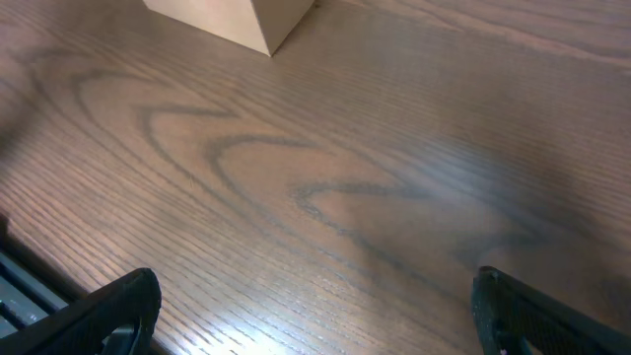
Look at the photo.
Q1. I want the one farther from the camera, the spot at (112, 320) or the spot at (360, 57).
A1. That would be the spot at (360, 57).

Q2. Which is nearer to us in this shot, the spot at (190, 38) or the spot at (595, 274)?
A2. That would be the spot at (595, 274).

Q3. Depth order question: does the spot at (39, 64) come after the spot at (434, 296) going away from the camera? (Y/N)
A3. Y.

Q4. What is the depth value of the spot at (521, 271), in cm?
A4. Estimated at 23.1 centimeters.

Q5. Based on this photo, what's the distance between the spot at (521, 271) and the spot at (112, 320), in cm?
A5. 25.6 centimeters

